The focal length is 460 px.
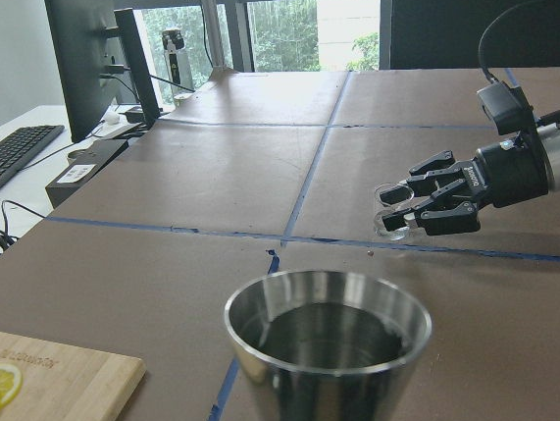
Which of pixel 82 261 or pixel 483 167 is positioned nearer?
pixel 483 167

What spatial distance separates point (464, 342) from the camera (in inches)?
17.81

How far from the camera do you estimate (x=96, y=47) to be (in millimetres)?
1003

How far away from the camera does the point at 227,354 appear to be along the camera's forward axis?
0.47 m

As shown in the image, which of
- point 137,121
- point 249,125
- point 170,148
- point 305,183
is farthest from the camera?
point 137,121

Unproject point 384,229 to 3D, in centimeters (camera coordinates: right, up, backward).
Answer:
(13.5, -2.4, -58.7)

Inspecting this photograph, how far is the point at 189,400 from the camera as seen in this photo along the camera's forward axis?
0.42 metres

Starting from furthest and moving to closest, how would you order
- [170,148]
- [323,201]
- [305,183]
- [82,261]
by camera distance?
[170,148], [305,183], [323,201], [82,261]

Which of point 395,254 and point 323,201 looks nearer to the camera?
point 395,254

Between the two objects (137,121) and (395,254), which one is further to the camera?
(137,121)

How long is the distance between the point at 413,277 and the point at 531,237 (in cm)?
17.4

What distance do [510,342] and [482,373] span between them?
0.05 metres

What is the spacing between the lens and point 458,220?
509mm

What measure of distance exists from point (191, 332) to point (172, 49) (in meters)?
1.03

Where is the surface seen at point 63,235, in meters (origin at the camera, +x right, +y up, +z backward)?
(-0.326, -0.037, -0.686)

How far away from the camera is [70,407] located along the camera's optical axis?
0.41 meters

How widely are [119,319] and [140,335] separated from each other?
0.04 metres

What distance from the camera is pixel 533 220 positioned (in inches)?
24.08

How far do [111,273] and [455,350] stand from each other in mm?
425

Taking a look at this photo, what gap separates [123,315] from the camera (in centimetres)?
52.9

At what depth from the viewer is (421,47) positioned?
157.4cm

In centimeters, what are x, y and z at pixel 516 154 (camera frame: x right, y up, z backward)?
(25.7, 6.1, -49.6)

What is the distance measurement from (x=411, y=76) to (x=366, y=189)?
2.013 feet
